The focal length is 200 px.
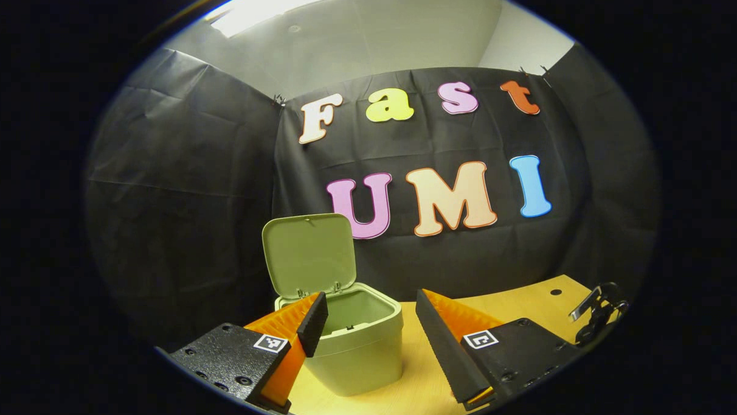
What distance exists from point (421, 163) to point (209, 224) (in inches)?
34.36

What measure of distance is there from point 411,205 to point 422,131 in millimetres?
373

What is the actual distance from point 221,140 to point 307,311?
838mm

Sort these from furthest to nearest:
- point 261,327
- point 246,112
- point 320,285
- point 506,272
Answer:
1. point 246,112
2. point 506,272
3. point 320,285
4. point 261,327

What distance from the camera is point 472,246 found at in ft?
2.169

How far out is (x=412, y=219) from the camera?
0.738 metres

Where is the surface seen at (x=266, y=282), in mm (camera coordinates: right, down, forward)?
(-497, 414, 771)

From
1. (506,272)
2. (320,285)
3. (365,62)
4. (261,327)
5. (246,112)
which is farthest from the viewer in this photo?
(365,62)

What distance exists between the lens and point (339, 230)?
0.397 m

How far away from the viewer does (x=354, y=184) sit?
31.87 inches

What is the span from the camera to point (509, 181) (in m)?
0.612

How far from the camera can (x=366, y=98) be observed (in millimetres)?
840

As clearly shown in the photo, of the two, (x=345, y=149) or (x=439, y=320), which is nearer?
(x=439, y=320)

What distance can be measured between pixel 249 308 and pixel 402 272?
70.9 centimetres

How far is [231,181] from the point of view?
0.649 metres

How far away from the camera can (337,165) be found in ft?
2.779

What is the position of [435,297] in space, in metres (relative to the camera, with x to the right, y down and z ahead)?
(0.049, 0.075, 0.121)

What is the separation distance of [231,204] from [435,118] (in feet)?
3.182

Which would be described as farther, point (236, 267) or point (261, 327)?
point (236, 267)

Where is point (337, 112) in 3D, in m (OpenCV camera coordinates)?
(-0.165, -0.563, 0.881)

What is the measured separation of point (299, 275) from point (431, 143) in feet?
2.370

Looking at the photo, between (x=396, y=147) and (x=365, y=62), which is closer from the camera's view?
(x=396, y=147)

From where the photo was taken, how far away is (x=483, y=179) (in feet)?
2.139
